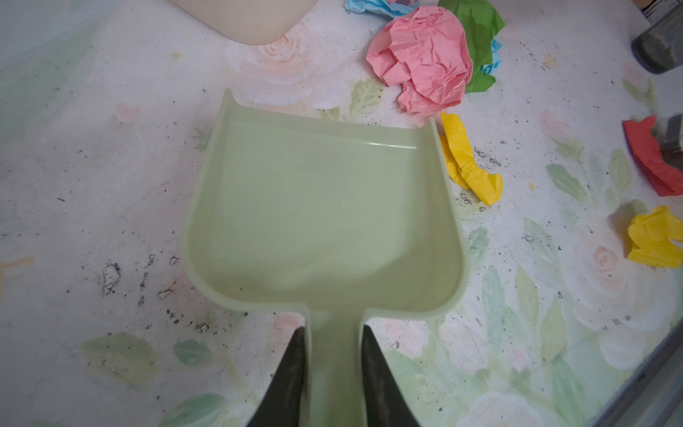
Of the two, the smooth green dustpan near (321, 214) and point (153, 284), which is closest to the camera?
A) point (153, 284) B) the smooth green dustpan near (321, 214)
Answer: B)
Of the two, point (415, 201) and point (183, 153), which is closest to the camera?
A) point (415, 201) B) point (183, 153)
Answer: A)
Of the two, point (318, 35) and point (214, 69), which is closest to the camera?
A) point (318, 35) B) point (214, 69)
Answer: B)
Give the depth of point (185, 135) relative to the camera.
A) 89 mm B) 186 mm
Answer: B)
From point (610, 335), how far is the smooth green dustpan near (321, 214)?
A) 106 mm B) 286 mm C) 174 mm
Answer: B)
How far into the scene is point (610, 335), counting from the camera?
A) 454 mm B) 213 mm C) 100 mm
Answer: B)
Estimate the true distance between point (318, 35) and point (153, 284).
A) 244 mm B) 114 mm
Answer: A)
